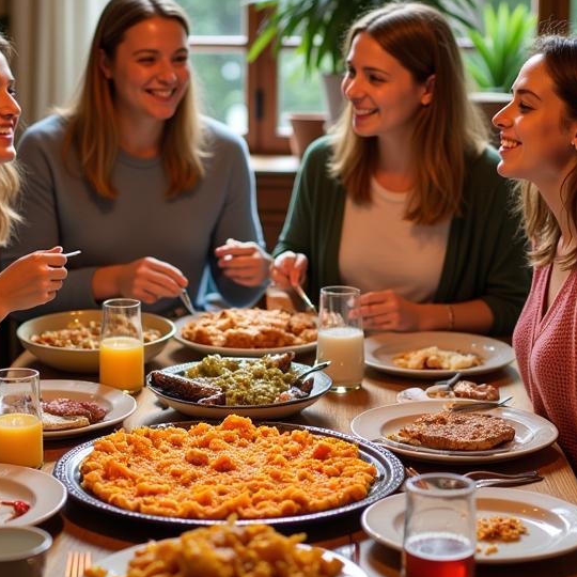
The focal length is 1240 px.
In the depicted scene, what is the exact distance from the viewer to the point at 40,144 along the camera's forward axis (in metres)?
2.97

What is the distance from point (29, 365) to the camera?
2.33 meters

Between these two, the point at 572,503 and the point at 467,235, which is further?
the point at 467,235

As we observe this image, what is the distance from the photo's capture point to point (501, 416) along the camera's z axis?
1951 mm

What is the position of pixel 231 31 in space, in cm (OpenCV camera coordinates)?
(-22, -100, 478)

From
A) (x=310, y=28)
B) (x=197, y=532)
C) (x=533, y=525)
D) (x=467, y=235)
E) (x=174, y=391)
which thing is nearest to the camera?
(x=197, y=532)

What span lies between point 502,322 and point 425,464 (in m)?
0.87

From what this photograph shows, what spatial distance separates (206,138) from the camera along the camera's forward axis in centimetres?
312

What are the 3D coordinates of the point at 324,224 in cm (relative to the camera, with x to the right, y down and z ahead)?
(8, -15, 288)

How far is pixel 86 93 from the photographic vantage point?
118 inches

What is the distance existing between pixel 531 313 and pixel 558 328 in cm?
21

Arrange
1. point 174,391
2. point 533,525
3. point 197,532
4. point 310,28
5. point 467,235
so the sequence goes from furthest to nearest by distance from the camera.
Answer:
point 310,28, point 467,235, point 174,391, point 533,525, point 197,532

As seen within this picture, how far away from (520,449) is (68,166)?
155cm

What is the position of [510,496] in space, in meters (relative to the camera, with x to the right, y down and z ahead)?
(0.28, 0.26, 1.61)

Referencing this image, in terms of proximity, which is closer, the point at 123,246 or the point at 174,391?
the point at 174,391

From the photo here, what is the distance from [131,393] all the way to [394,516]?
0.74 m

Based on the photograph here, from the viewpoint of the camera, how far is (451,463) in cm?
179

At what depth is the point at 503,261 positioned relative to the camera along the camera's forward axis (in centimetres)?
273

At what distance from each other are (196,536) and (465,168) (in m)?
1.70

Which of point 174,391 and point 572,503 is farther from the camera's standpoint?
point 174,391

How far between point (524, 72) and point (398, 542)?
39.3 inches

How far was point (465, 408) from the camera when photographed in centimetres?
202

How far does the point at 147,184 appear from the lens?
3030 mm
